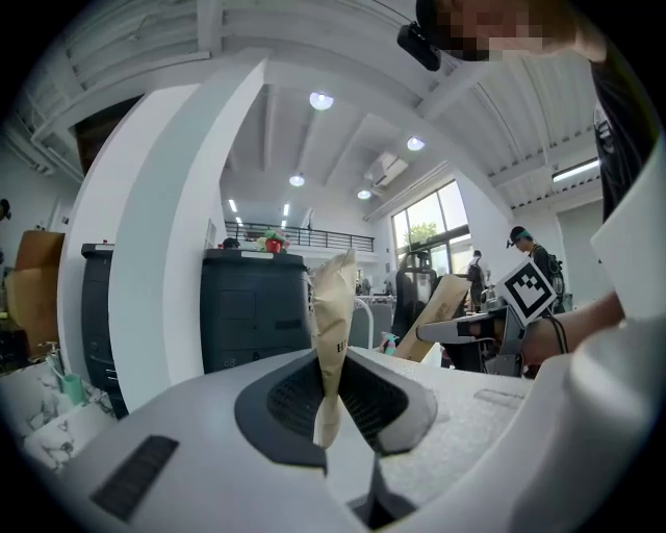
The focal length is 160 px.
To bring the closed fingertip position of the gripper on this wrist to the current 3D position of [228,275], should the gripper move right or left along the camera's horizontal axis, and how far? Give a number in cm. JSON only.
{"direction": "left", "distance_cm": 44.6}

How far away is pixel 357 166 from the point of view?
5.323m

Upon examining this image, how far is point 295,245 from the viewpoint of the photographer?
5.941 meters

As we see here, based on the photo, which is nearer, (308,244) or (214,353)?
(214,353)

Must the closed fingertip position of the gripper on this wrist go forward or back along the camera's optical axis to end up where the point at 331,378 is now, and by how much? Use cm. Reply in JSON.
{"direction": "back", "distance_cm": 2.1}

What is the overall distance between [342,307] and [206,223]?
70.1 centimetres

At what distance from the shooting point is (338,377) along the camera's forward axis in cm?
9.0

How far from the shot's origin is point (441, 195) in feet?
14.944

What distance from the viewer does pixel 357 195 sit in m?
6.703

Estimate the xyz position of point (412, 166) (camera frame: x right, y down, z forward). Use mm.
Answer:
(2875, -3638, 4720)

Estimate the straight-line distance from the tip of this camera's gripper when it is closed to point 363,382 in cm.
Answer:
3.8

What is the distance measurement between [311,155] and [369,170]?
7.243ft

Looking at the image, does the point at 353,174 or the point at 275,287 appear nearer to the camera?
the point at 275,287

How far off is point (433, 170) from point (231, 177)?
7.118 m

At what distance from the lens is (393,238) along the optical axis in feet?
21.873

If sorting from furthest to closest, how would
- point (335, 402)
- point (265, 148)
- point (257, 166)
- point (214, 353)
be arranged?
point (257, 166), point (265, 148), point (214, 353), point (335, 402)

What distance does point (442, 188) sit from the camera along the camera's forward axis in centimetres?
448.6

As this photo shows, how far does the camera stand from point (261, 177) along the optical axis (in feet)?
17.514

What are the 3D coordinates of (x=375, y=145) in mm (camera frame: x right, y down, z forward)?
(1438, -4114, 4424)

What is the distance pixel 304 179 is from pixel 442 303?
6860mm

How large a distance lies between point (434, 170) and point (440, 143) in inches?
151.76

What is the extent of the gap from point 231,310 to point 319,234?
618.5 cm

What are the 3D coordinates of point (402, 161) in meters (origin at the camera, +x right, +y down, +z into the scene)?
(2.439, -3.692, 4.640)

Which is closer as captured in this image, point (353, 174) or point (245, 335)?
point (245, 335)

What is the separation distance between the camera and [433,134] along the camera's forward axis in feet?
3.829

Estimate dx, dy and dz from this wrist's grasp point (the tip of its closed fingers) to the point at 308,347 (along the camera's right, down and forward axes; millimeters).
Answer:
(-124, 337, 605)

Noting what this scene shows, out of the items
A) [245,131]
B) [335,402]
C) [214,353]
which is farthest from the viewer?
[245,131]
